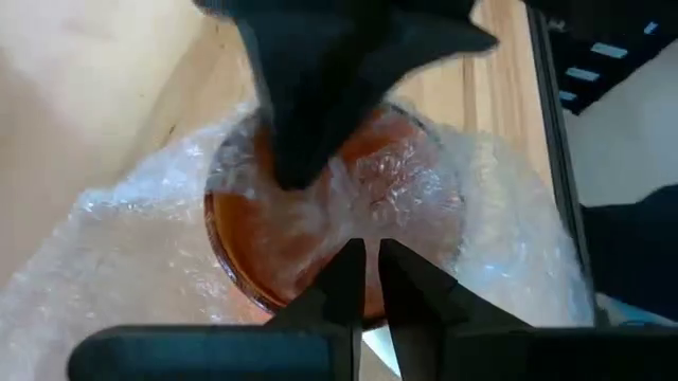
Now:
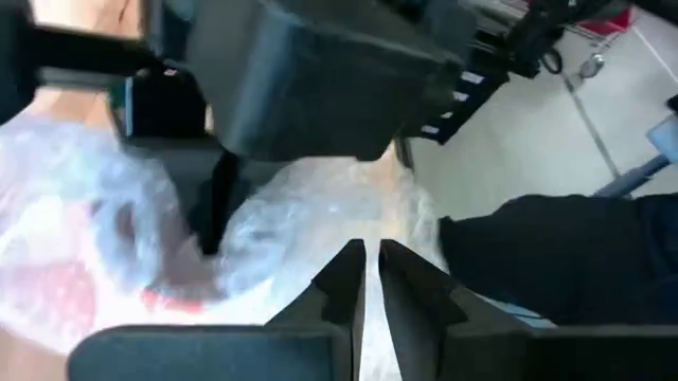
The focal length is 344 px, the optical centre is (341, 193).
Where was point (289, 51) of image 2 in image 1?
moved
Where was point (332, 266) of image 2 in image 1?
on the gripper
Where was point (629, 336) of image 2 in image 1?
on the gripper
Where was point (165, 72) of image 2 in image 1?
out of view
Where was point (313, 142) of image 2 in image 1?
moved
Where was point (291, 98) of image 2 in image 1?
moved
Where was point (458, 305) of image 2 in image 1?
on the gripper
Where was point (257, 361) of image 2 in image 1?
on the gripper
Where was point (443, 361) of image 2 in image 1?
on the gripper
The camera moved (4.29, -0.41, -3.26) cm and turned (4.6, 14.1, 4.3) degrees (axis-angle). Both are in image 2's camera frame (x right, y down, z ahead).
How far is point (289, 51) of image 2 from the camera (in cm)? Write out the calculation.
Match in image 1: it moved, so can't triangulate
Depth by eye ≈ 7.1 cm
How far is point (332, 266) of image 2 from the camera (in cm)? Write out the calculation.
Match in image 1: it moves with the camera, so can't triangulate
Depth by eye ≈ 8.3 cm
